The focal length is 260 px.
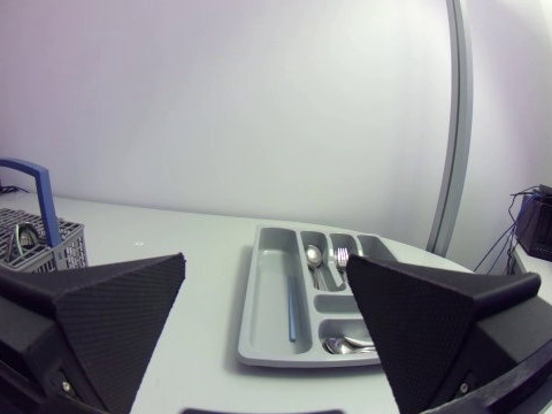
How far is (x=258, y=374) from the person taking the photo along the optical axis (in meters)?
0.25

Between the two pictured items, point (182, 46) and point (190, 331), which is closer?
point (190, 331)

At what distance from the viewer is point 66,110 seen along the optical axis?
662mm

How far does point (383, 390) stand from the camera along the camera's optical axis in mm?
227

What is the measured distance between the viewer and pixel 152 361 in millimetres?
238

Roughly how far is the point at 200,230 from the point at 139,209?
25.7 centimetres

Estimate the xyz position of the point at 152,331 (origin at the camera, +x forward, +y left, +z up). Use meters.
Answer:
(0.069, 0.039, -0.040)

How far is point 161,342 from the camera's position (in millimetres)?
273

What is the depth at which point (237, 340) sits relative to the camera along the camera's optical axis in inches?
11.93

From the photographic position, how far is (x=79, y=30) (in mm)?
578

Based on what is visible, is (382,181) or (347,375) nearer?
(347,375)

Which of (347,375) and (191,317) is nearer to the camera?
(347,375)

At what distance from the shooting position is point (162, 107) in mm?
707

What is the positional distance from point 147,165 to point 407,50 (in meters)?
0.97

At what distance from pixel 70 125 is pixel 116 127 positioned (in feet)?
0.69

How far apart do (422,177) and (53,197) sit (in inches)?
53.92

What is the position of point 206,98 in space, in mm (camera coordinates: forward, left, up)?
(714, 207, 323)
